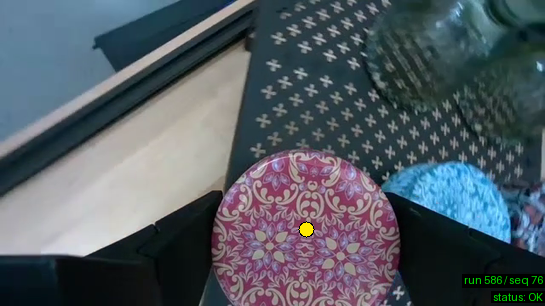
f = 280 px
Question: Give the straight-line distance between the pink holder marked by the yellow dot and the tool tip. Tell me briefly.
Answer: 25 millimetres in a straight line.

